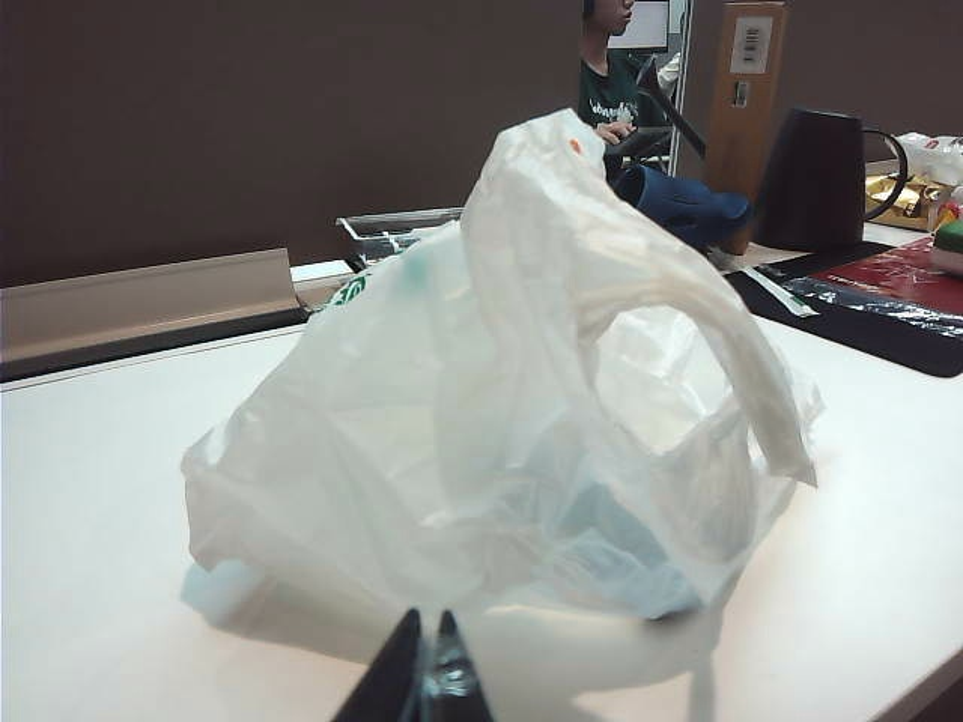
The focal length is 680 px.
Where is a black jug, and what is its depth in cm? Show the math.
Location: (810, 203)
Opposite edges: (820, 249), (846, 116)
Span in pixels = sqrt((846 - 820)^2 + (249 - 116)^2) = 136 px
True span: about 16.6 cm
Depth = focal length * true span / span in pixels = 680 * 16.6 / 136 = 83.0 cm
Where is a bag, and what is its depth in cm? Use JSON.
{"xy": [509, 421], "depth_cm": 28.8}
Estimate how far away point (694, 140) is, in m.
0.934
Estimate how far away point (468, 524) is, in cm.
28.3
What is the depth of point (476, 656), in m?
0.307
